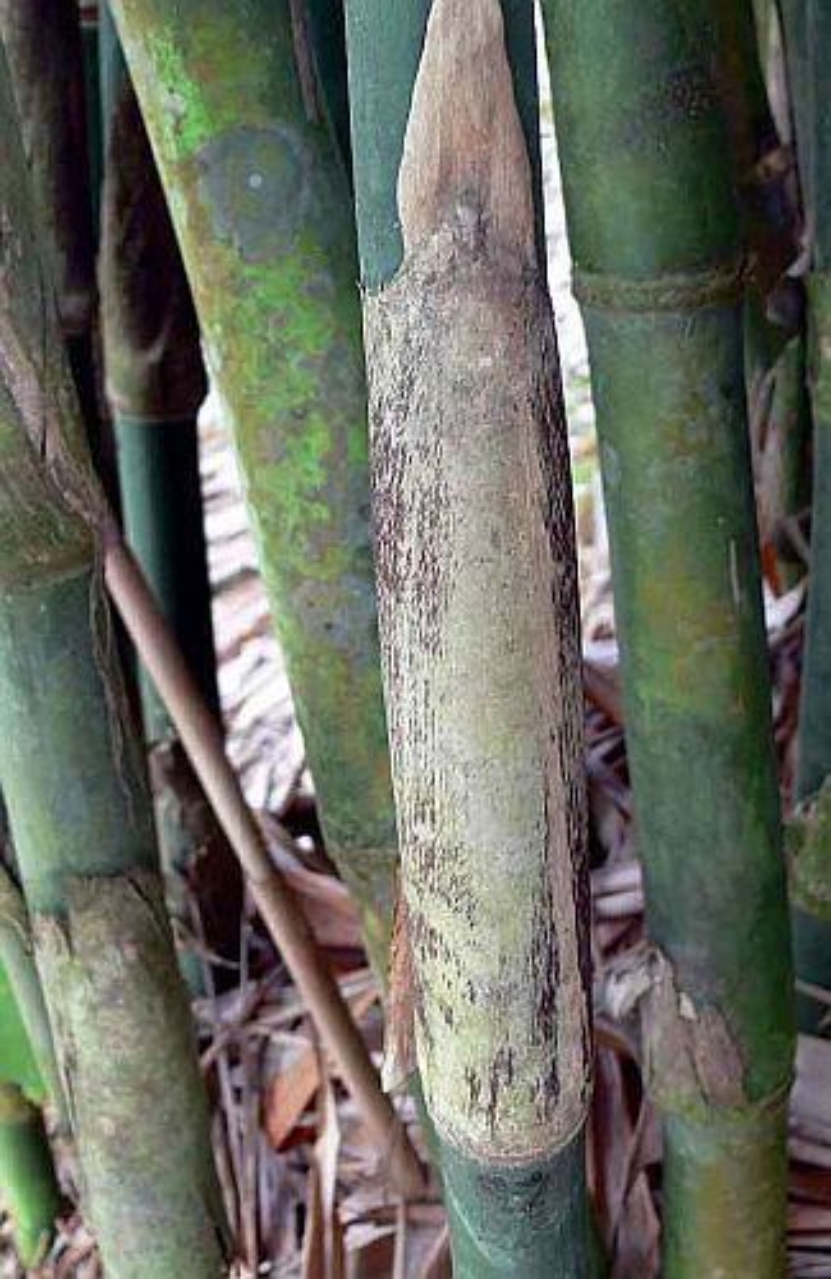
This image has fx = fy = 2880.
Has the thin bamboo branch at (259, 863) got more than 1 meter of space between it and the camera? Yes.
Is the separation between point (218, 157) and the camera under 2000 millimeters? Yes.
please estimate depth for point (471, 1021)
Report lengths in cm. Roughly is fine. 113 centimeters, roughly.
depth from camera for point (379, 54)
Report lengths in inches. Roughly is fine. Roughly 41 inches from the viewpoint.
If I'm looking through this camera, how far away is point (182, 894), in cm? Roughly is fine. 180 centimeters.
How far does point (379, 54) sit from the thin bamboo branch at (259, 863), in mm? Around 510 millimeters.
